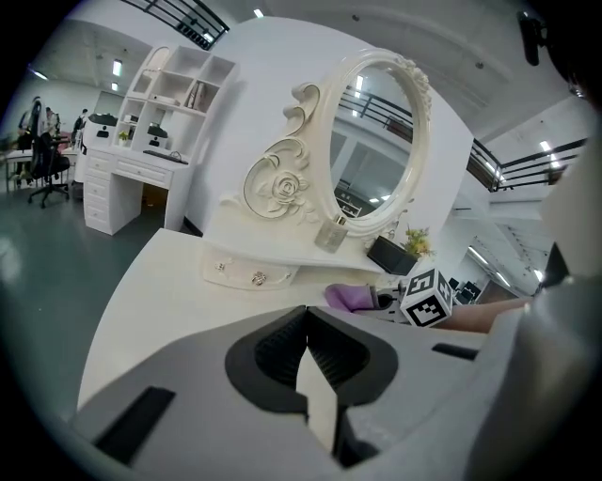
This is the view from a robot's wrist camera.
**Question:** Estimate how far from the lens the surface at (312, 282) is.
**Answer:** around 14.6 inches

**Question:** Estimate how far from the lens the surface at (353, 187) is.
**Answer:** around 116.4 inches

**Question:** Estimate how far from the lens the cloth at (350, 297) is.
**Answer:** around 11.8 inches

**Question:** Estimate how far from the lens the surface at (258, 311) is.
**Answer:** around 8.5 inches

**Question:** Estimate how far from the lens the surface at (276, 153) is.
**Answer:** around 10.4 inches

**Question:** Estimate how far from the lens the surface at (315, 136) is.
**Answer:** around 10.5 inches

